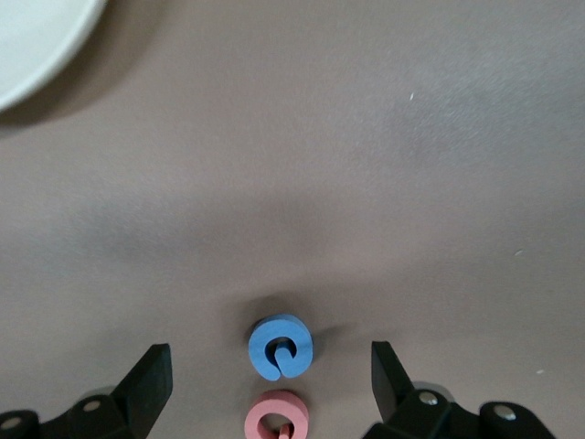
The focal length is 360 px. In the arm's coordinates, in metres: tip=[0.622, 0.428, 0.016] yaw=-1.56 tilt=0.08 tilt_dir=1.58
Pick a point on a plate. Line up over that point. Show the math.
Plate: pixel (43, 32)
Where the gripper would land: (273, 343)
Offset right in the image ~ -0.097 m
Offset up in the image ~ 0.144 m
Image right, in the arm's axes = (cos(yaw), sin(yaw)) = (cos(-1.56), sin(-1.56)) = (0.011, -1.000)
Image up, in the arm's axes = (-sin(yaw), cos(yaw)) = (1.000, 0.011)
Move = offset right * image right + offset up * image up = -0.097 * (0.011, -1.000) + 0.144 * (1.000, 0.011) = (0.143, 0.099) m
New position = tip + move = (0.622, 0.428) + (0.143, 0.099) = (0.765, 0.527) m
Distance to move = sqrt(0.143**2 + 0.099**2) = 0.174 m
Lined up already (within 0.02 m)? 0.174 >= 0.02, so no
